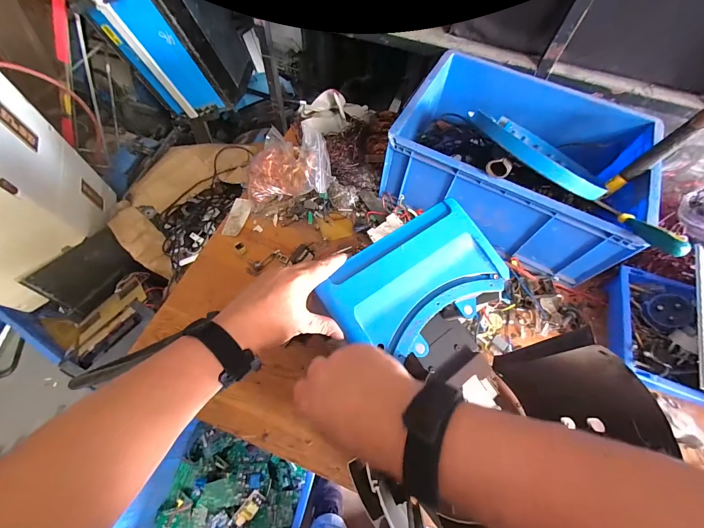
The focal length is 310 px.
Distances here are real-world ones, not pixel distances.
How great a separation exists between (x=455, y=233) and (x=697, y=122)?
47.9cm

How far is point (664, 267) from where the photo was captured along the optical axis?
0.597m

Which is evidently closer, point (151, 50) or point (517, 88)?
point (517, 88)

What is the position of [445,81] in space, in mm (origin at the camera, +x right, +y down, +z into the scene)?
(230, -452, 773)

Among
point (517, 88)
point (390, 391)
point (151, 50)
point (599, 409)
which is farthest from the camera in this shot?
point (151, 50)

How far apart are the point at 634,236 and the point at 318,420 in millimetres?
558

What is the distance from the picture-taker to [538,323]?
615 mm

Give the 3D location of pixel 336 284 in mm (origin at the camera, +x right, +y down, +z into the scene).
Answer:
(-18, 23, 346)

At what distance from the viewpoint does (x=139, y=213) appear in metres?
0.984

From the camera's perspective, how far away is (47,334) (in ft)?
3.440

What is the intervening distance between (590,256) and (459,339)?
33.9 cm

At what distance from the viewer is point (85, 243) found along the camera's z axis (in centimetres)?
92.3

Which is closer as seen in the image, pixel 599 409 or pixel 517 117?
pixel 599 409

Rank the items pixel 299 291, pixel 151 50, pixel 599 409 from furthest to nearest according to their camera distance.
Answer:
pixel 151 50 > pixel 599 409 > pixel 299 291

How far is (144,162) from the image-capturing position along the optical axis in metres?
1.165

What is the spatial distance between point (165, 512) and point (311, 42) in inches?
66.66

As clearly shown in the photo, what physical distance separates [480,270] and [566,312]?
0.352m

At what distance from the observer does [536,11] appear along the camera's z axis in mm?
641

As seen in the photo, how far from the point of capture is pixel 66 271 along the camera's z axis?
92.2cm

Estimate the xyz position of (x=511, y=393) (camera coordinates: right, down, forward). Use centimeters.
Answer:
(28.5, 23.1, 55.8)

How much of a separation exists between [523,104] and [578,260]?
0.395 meters

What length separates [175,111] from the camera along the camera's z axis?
43.04 inches

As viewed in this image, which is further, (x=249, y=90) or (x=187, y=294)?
(x=249, y=90)
